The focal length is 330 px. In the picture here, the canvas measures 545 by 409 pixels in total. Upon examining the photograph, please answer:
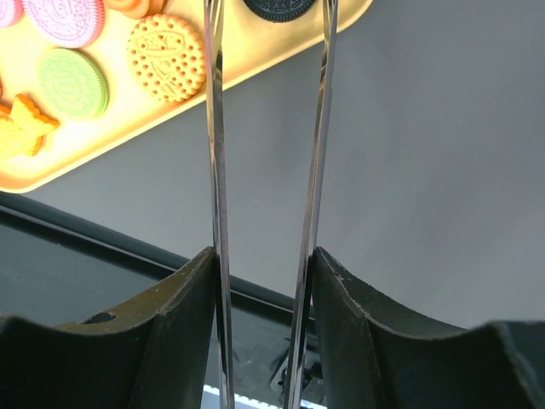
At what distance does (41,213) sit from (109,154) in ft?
0.335

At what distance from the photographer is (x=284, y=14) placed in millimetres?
175

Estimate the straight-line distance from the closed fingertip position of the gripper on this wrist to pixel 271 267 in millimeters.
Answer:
131

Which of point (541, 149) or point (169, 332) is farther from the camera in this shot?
point (541, 149)

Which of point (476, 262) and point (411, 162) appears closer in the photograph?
point (411, 162)

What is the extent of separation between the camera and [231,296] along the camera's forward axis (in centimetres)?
30.5

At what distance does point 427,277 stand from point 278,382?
0.594ft

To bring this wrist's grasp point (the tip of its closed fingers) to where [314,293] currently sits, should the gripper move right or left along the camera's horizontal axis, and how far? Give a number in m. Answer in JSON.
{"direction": "right", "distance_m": 0.021}

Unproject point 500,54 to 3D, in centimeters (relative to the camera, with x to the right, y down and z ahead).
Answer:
(12.8, -8.6, 18.6)

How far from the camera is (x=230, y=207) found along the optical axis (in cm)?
25.2

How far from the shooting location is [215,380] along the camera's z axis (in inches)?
13.45

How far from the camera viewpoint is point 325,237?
0.256 m

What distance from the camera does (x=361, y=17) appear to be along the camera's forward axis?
0.184 metres

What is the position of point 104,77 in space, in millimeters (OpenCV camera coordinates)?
(-107, -82, 210)

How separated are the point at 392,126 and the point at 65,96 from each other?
0.687 ft

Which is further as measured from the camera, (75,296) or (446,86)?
(75,296)

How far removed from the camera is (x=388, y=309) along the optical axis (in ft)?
0.266

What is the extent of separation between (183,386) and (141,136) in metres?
0.187

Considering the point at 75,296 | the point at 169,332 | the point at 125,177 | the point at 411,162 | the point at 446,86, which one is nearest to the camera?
the point at 169,332

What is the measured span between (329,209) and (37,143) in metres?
0.209

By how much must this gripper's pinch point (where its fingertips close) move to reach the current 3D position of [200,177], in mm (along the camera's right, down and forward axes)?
(-48, -42, 93)

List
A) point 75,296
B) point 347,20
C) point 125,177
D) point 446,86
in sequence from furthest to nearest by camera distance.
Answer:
point 75,296
point 125,177
point 446,86
point 347,20

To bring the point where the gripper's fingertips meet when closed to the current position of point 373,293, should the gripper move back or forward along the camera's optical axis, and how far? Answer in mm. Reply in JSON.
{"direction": "back", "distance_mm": 55}

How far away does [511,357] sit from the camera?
0.107 feet

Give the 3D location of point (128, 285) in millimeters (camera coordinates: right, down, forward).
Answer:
(-130, 71, 299)

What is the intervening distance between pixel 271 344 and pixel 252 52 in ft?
0.821

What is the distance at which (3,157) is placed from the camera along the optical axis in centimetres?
22.6
